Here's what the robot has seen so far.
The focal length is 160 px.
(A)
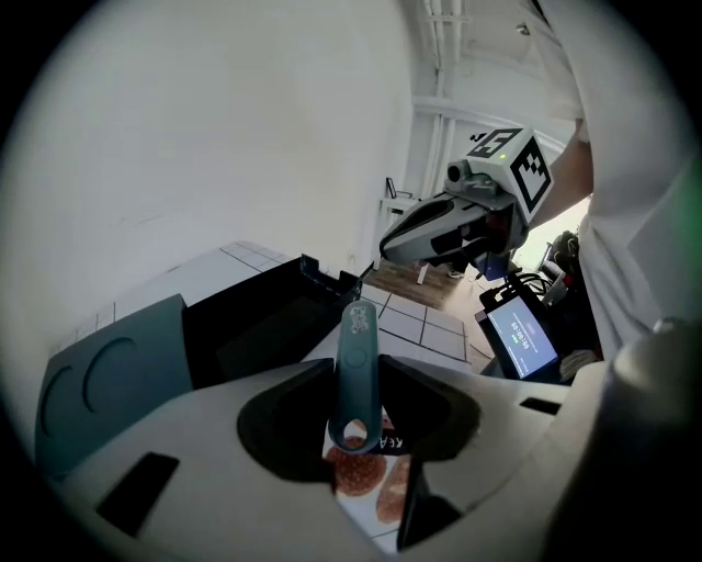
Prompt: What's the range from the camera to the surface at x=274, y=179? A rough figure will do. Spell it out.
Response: Four hundred sixty-four millimetres

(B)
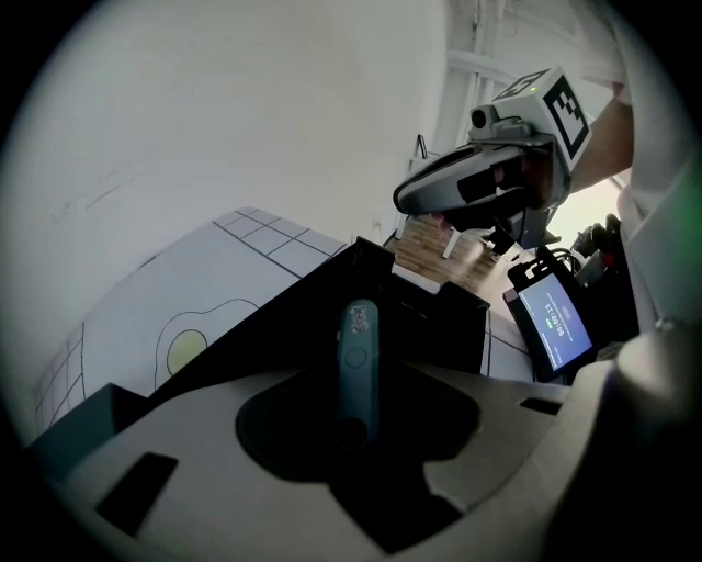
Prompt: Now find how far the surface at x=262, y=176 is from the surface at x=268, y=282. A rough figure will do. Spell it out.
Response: Two hundred seventy-nine millimetres

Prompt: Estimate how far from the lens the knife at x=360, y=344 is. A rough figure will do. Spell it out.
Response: One hundred five millimetres

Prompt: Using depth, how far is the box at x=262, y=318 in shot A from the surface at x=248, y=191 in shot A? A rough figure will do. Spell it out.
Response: Three hundred ninety-three millimetres

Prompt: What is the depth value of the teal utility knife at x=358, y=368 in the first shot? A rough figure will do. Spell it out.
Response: Ninety-five millimetres

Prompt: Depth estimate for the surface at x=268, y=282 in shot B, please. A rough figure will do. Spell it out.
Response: One hundred sixty-six millimetres

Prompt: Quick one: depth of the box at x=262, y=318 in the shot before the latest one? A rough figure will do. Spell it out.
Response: Two hundred thirty-seven millimetres

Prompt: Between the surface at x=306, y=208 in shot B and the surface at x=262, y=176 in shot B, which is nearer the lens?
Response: The surface at x=262, y=176 in shot B

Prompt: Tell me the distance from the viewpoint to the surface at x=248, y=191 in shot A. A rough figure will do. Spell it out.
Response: Four hundred two millimetres

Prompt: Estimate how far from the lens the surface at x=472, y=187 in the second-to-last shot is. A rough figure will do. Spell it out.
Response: One hundred twenty-eight millimetres

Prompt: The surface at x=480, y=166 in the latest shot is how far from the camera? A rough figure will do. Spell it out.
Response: Eighty-two millimetres

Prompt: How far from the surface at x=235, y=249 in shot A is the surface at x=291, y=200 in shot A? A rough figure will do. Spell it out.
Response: Two hundred ninety-one millimetres

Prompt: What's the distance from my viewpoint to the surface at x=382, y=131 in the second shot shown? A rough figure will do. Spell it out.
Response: Five hundred ninety-two millimetres

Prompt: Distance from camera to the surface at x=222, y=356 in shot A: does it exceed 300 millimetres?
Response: No

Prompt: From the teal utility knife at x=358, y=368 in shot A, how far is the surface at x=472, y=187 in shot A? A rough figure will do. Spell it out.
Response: One hundred eighty-seven millimetres

